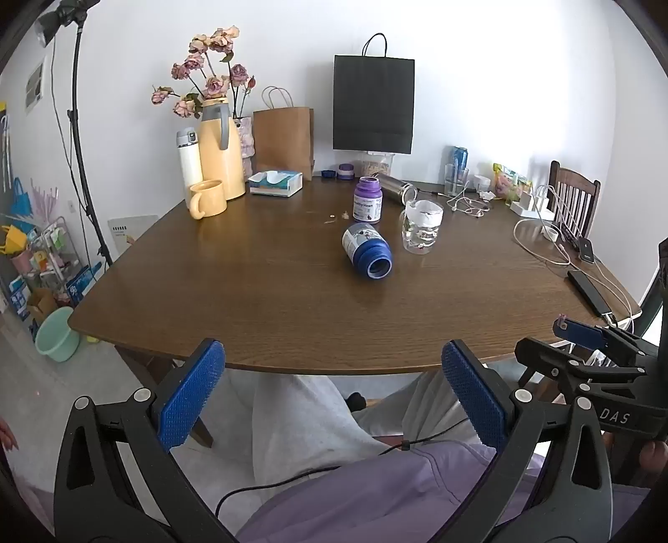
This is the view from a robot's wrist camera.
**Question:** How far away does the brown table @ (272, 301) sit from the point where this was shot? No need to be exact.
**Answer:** about 35 centimetres

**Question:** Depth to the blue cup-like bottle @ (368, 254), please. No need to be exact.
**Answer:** about 37 centimetres

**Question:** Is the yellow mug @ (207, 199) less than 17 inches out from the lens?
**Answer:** no

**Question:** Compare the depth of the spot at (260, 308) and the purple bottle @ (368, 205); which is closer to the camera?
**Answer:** the spot at (260, 308)

